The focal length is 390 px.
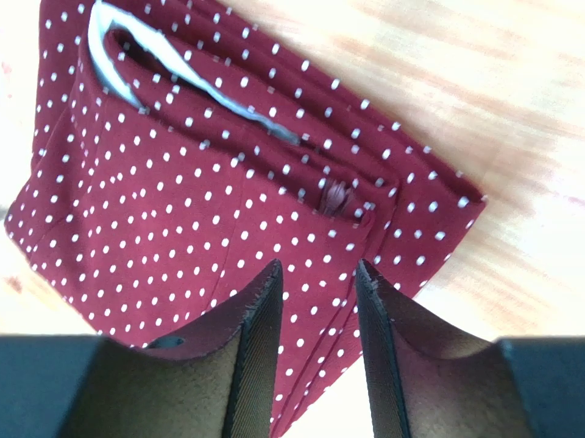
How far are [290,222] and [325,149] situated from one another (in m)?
0.039

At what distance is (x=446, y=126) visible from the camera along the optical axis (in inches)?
6.55

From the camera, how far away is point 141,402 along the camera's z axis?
4.0 cm

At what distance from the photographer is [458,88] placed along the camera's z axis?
0.527 ft

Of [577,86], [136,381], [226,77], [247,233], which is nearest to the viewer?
[136,381]

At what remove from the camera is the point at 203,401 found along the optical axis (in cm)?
5.5

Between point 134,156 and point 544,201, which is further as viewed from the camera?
point 134,156

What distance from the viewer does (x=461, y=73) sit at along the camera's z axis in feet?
0.520

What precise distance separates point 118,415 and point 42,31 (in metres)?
0.261

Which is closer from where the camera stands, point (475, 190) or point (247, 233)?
point (475, 190)

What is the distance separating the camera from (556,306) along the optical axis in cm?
16.4

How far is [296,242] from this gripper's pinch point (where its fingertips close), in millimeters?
47

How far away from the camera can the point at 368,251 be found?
187mm

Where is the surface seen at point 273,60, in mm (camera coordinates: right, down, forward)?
(-9, -75, 185)

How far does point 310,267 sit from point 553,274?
0.109m

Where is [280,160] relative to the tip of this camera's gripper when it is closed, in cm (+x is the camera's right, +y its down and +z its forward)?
(-1.6, -4.5, 4.1)

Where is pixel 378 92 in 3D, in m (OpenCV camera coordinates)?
(0.040, -0.058, 0.176)

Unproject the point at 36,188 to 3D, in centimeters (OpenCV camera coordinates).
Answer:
(-16.3, -1.9, 26.3)

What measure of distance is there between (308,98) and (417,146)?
0.055 m

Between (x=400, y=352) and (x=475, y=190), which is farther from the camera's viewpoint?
(x=475, y=190)

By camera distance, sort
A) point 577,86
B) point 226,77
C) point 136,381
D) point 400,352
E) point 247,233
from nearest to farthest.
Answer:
point 136,381 → point 400,352 → point 577,86 → point 226,77 → point 247,233

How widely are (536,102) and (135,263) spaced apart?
0.230 meters

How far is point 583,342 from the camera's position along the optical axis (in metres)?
0.032

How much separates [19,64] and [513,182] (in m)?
0.313

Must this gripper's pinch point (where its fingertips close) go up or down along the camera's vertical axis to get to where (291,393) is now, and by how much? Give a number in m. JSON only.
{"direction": "down", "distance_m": 0.084}

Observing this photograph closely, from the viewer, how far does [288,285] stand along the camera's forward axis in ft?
0.671

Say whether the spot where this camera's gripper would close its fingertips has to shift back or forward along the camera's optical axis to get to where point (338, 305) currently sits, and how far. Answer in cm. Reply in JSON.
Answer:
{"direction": "forward", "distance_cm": 4.9}
